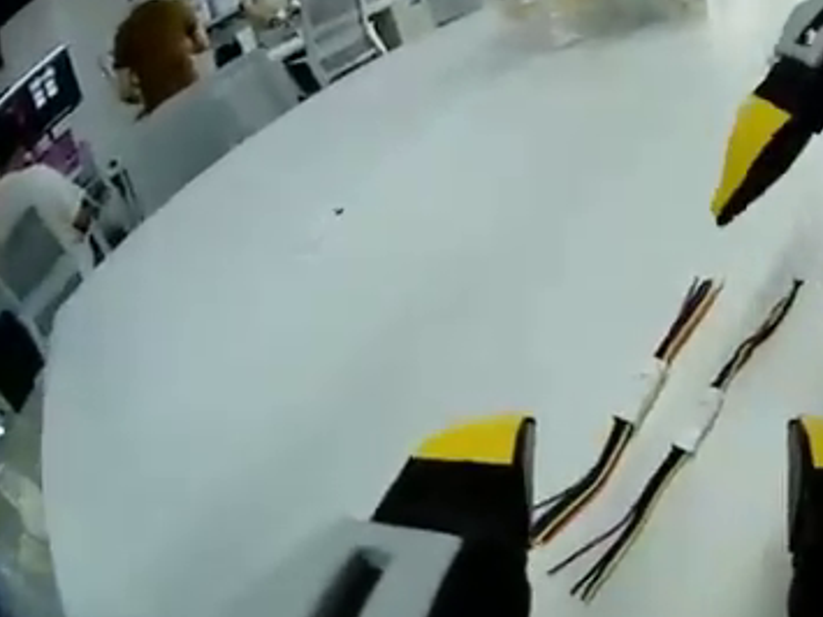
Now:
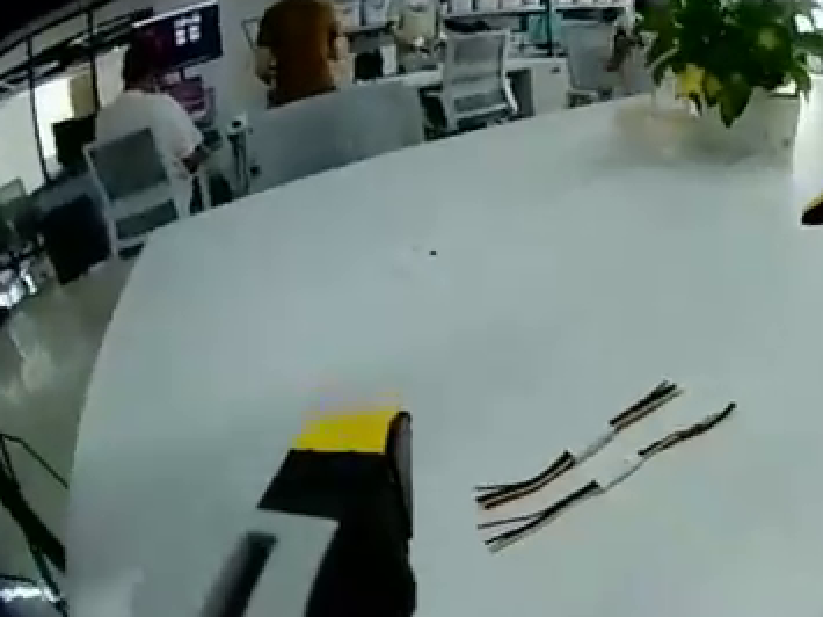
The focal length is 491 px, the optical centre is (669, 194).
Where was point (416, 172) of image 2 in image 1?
[305, 132]
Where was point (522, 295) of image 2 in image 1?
[464, 228]
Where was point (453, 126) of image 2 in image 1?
[327, 84]
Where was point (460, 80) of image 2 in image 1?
[322, 37]
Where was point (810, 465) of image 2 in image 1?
out of view
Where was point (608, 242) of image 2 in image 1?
[542, 137]
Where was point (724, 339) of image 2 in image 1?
hidden
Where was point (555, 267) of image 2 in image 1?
[491, 183]
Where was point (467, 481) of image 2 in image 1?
hidden
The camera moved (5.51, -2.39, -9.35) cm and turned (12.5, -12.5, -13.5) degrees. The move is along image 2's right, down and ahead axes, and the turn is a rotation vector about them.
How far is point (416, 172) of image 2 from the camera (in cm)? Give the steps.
In image 1: (305, 132)
Lens distortion: too large to triangulate
Estimated depth ≈ 87.9 cm
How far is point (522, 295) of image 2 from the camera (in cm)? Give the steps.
In image 1: (464, 228)
Lens distortion: too large to triangulate
Estimated depth ≈ 46.2 cm
